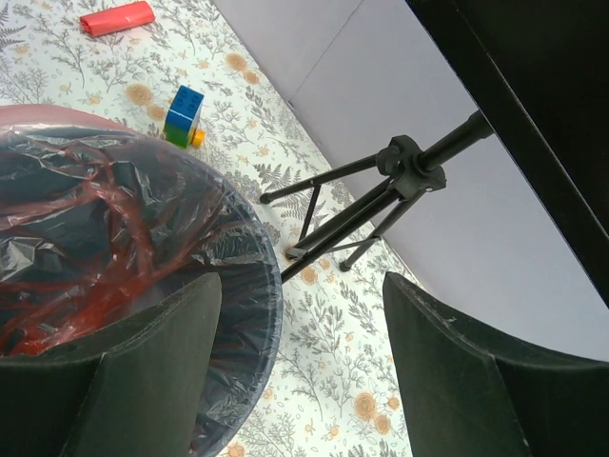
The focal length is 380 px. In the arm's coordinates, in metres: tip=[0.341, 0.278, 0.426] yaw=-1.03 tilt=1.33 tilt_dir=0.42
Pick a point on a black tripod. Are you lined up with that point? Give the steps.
Black tripod: at (415, 173)
Where the gripper would land, going straight down: (172, 365)
Gap right in the image ≈ 0.149 m
Gap up in the image ≈ 0.143 m
Image right, in the arm's axes = (cos(yaw), sin(yaw)) = (cos(-1.03), sin(-1.03)) = (0.515, -0.857)
Image up, in the arm's axes = (-sin(yaw), cos(yaw)) = (0.857, 0.515)
Move = gap right × image right + gap up × image up = 0.149 × (0.515, -0.857) + 0.143 × (0.857, 0.515) = (0.199, -0.054) m
Target = tip + move = (0.341, 0.278) + (0.199, -0.054) = (0.540, 0.224) m
Length of the move = √(0.199² + (-0.054)²) = 0.206 m
Lined up (within 0.02 m)? 0.206 ≥ 0.02, so no
